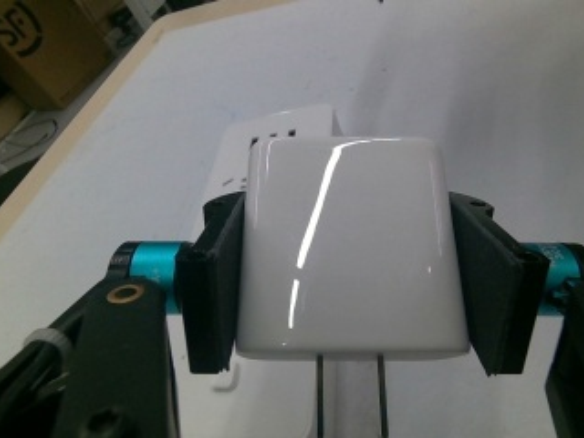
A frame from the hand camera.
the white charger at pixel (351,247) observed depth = 9 cm
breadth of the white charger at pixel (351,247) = 5 cm
